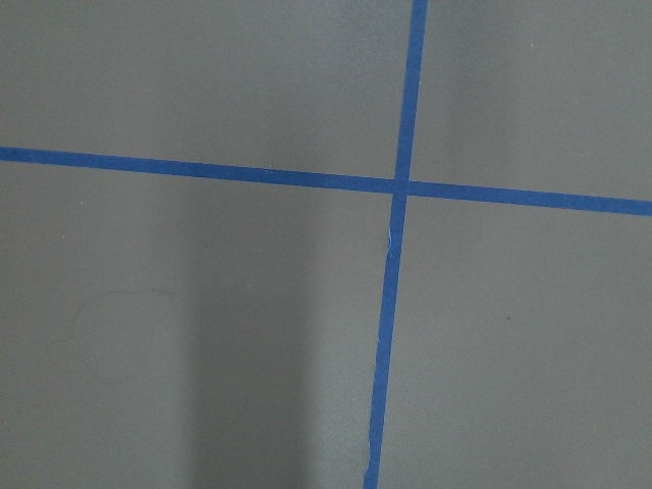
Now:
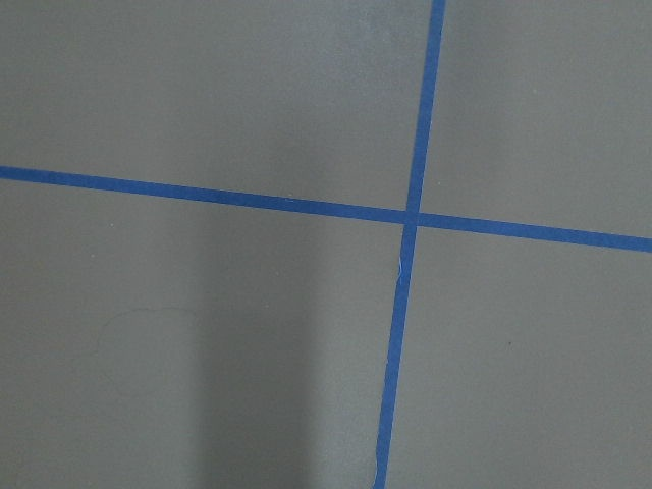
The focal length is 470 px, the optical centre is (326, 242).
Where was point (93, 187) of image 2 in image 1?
[67, 164]
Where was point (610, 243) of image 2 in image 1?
[616, 209]
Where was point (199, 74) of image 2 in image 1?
[173, 41]
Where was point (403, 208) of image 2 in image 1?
[392, 176]
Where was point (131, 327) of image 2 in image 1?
[111, 309]
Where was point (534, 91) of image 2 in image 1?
[530, 46]
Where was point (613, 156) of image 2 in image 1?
[617, 114]
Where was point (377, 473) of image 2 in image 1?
[371, 457]
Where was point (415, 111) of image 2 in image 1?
[402, 72]
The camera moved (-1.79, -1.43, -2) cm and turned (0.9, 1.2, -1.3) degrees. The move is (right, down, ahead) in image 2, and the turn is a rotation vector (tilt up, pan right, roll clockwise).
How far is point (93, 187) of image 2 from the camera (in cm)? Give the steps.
In image 1: (67, 164)
Lens distortion: small
Without the rotation = (67, 164) rotated by (-0.9, -1.2, 1.3) degrees = (56, 165)
Parallax in x = 56 - 93 = -37 px
Pixels from centre = 56 - 326 = -270 px
Depth = (focal length * move right - pixels from centre * move ahead) / parallax = (470 * (-1.79) - (-270) * (-2)) / (-37) = (-841.3 - 540) / (-37) = -1381.3 / (-37) = 37.3 cm
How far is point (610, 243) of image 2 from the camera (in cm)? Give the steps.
In image 1: (616, 209)
Lens distortion: small
Without the rotation = (616, 209) rotated by (-0.9, -1.2, 1.3) degrees = (603, 223)
Parallax in y = 223 - 243 = -20 px
Pixels from centre = 223 - 242 = -19 px
Depth = (focal length * move down - pixels from centre * move ahead) / parallax = (470 * (-1.43) - (-19) * (-2)) / (-20) = (-672.1 - 38) / (-20) = -710.1 / (-20) = 35.5 cm
